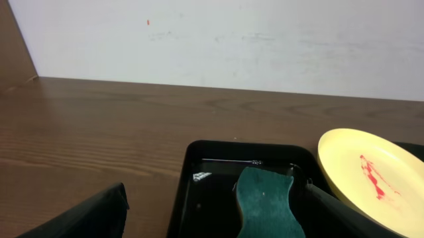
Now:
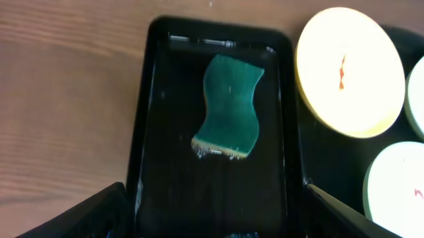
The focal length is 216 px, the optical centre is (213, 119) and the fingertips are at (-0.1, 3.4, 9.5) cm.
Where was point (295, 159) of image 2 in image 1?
out of view
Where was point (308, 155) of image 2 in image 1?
out of view
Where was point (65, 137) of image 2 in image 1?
out of view
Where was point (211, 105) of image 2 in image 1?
[246, 211]
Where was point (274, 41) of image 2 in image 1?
[296, 156]
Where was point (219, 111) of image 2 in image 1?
[256, 216]
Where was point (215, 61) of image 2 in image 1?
[245, 171]
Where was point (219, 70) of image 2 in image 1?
[250, 178]
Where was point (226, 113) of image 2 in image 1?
[264, 217]
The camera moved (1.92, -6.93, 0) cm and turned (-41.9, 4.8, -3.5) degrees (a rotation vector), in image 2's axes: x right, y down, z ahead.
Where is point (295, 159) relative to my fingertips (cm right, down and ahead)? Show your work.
Match in image 1: out of view, so can't triangulate
Depth by eye ≈ 25.9 cm
Right of the camera = (x - centre x) * depth / focal length = (295 - 213) * 25.9 / 216 = 9.8 cm
Down from the camera = (y - centre y) * depth / focal length = (159 - 119) * 25.9 / 216 = 4.8 cm
From the fingertips = (right, down, depth) - fingertips = (9.8, 4.8, 25.9) - (-0.1, 3.4, 9.5) = (9.9, 1.4, 16.4) cm
Between the fingers? no
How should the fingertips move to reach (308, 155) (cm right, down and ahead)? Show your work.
Match in image 1: out of view, so can't triangulate
Depth by eye ≈ 28.2 cm
Right of the camera = (x - centre x) * depth / focal length = (308 - 213) * 28.2 / 216 = 12.4 cm
Down from the camera = (y - centre y) * depth / focal length = (155 - 119) * 28.2 / 216 = 4.7 cm
From the fingertips = (right, down, depth) - fingertips = (12.4, 4.7, 28.2) - (-0.1, 3.4, 9.5) = (12.5, 1.3, 18.7) cm
Between the fingers? no
